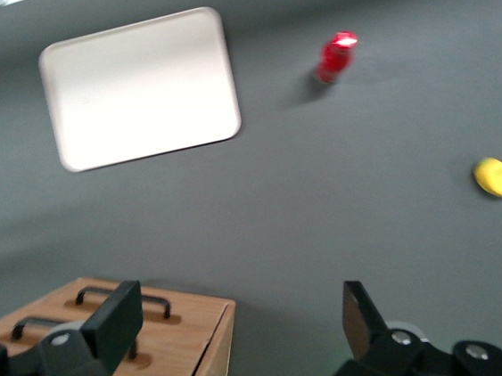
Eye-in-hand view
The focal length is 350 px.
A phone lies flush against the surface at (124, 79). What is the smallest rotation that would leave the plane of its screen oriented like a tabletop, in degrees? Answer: 0 degrees
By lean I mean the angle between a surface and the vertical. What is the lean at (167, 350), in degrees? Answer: 2 degrees
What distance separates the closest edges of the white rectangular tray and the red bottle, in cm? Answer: 16.2 centimetres
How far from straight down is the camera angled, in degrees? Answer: 7 degrees
